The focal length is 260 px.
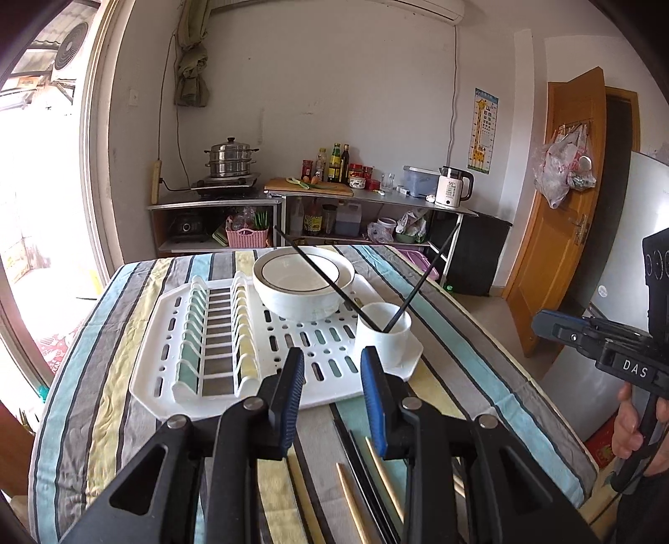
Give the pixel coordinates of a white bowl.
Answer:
[303, 289]

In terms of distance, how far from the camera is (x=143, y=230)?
1044 millimetres

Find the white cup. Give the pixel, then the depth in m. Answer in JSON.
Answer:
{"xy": [385, 335], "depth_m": 0.288}

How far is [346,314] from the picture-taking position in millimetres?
420

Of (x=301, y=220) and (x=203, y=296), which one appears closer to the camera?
(x=203, y=296)

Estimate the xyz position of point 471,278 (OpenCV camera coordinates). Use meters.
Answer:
(1.136, -0.073, 1.864)

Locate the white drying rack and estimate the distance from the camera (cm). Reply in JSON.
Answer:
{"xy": [201, 368], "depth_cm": 28.6}

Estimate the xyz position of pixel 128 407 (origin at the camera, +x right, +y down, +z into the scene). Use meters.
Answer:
(-0.246, 0.146, 0.216)

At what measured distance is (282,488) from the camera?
0.604ft

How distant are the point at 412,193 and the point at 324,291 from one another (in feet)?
4.595

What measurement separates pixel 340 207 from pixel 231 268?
115.7cm

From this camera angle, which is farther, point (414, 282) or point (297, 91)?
point (297, 91)

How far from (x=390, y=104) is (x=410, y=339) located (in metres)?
1.633

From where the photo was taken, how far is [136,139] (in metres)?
0.803

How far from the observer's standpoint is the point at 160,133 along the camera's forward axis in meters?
0.986

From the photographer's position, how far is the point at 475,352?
367mm

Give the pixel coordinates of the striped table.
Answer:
[105,377]

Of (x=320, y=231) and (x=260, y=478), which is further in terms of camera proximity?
(x=320, y=231)

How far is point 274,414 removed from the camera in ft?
0.247

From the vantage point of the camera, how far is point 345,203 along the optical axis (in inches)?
61.09

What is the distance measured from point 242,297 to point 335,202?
1312mm
